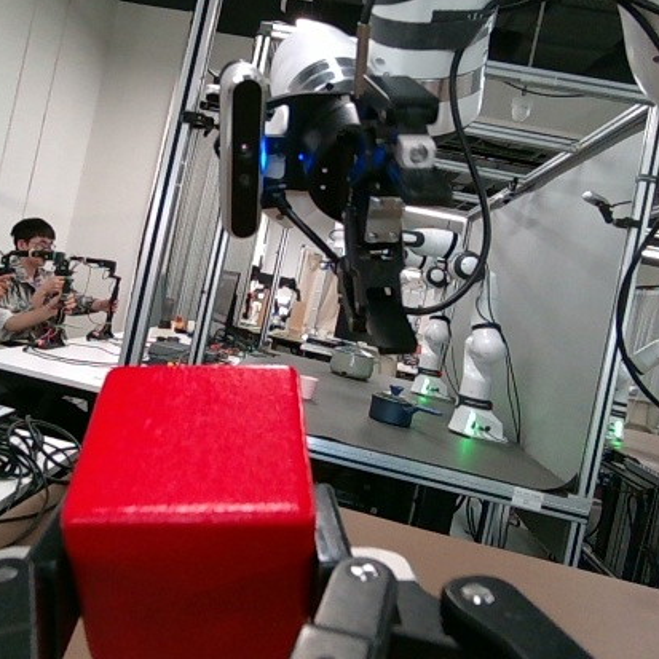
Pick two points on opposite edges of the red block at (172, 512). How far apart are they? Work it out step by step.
True size ≈ 4.7 cm
Edge pixels: (61, 512), (315, 512)
Size in pixels = 315 - 61 = 254 px
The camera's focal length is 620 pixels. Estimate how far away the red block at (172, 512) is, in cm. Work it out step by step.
Depth = focal length · true size / size in pixels = 620 · 4.7 / 254 = 11.5 cm
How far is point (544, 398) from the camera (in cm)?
226.8
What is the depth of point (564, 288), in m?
2.377
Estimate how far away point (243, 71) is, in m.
0.383
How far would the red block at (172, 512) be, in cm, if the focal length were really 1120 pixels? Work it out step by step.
Depth = focal length · true size / size in pixels = 1120 · 4.7 / 254 = 20.7 cm
